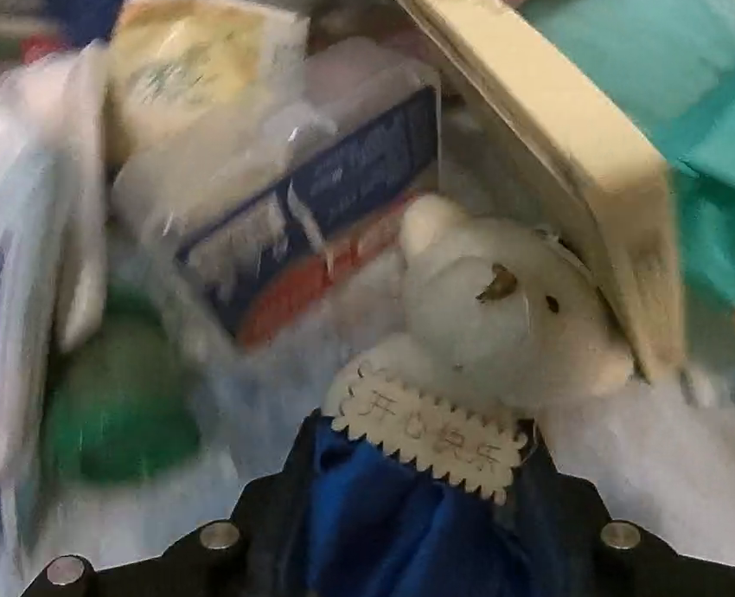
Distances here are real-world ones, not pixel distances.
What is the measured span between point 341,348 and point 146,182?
0.064 metres

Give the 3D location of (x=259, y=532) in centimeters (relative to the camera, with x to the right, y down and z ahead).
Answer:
(-1.8, 3.7, 7.9)

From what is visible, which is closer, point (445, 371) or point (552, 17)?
point (445, 371)

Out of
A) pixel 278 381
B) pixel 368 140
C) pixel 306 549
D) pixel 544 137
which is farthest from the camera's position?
pixel 278 381

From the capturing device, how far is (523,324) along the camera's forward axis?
90mm

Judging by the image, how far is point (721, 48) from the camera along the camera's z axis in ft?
0.342

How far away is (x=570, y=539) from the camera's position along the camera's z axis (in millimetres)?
73

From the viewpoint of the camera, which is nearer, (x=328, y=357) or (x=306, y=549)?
(x=306, y=549)

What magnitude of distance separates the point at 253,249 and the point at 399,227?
0.042m

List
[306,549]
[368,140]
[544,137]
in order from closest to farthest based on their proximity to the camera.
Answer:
[544,137] → [306,549] → [368,140]

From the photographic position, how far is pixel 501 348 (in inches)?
3.60

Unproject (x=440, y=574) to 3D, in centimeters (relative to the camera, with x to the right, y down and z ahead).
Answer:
(1.2, 5.0, 8.7)

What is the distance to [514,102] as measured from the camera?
0.063 m

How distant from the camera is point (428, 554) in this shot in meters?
0.086

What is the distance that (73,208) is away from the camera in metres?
0.103

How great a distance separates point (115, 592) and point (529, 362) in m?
0.081

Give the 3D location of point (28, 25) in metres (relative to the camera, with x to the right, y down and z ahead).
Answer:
(-0.129, -0.099, 0.150)

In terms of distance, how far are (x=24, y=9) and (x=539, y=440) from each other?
0.711 ft

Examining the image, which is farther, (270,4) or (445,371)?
(270,4)

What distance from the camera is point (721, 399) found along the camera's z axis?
12.1 centimetres

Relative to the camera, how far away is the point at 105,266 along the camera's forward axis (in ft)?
0.331

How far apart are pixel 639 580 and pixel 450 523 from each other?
0.037m

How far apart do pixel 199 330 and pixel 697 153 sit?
0.374 ft
